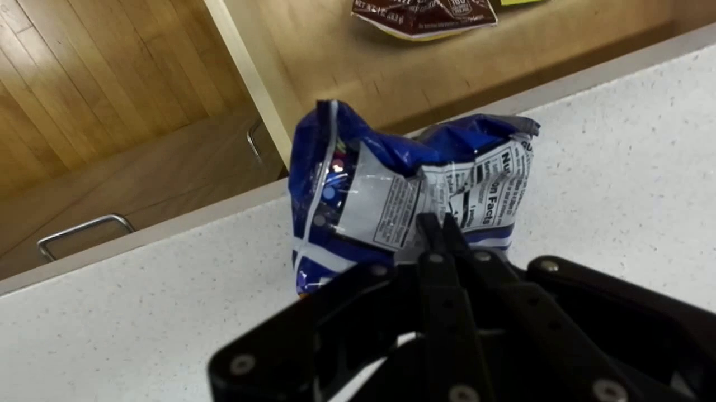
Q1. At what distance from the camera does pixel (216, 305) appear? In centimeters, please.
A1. About 30.6 cm from the camera.

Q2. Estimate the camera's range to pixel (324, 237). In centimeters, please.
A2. Depth: 16.8 cm.

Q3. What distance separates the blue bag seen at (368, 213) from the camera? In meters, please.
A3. It's roughly 0.165 m from the lens.

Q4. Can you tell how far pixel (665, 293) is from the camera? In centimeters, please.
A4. Looks like 29.8 cm.

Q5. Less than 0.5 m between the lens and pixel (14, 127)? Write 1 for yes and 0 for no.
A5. 0

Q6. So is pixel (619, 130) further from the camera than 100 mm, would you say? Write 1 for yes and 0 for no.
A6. 1

